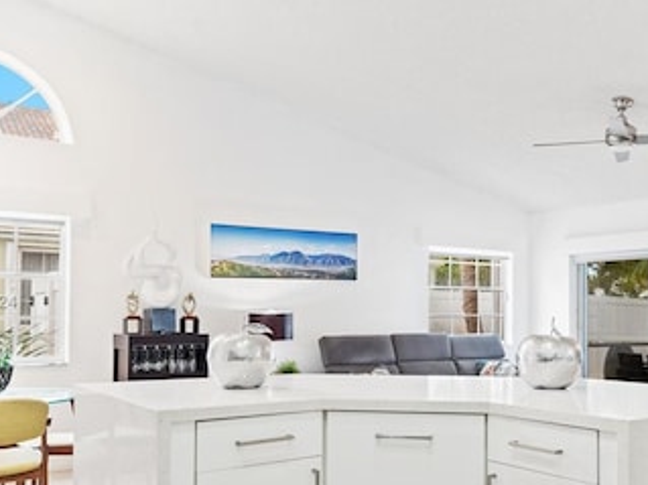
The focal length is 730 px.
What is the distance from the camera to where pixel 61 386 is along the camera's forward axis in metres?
5.61

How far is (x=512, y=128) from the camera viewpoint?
5972 mm

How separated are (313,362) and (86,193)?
7.95 ft

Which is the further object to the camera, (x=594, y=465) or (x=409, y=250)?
(x=409, y=250)

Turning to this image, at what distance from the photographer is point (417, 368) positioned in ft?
22.6

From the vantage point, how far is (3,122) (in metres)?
5.70

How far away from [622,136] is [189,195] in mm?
3478

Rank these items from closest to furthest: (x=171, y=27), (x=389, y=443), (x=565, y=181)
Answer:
(x=389, y=443)
(x=171, y=27)
(x=565, y=181)

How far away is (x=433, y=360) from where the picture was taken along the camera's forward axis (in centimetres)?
698

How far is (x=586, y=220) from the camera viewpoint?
24.9ft

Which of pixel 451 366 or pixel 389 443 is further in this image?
pixel 451 366

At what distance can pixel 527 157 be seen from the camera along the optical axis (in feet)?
21.4

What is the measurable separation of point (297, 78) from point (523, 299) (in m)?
3.75

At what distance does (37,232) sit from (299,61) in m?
2.36

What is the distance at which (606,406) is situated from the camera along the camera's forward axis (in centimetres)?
204

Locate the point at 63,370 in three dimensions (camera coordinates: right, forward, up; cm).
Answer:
(-192, 563, -97)

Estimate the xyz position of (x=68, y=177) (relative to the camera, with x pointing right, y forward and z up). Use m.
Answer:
(-1.89, 5.78, 0.47)

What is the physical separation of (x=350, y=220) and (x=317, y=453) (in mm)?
4771

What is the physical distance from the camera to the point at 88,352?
225 inches

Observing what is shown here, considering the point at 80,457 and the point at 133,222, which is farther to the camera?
the point at 133,222

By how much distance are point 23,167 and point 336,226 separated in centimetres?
266

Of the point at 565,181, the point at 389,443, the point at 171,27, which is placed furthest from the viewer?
the point at 565,181

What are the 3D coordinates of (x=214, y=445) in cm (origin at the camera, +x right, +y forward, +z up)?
(-32, 218, -61)
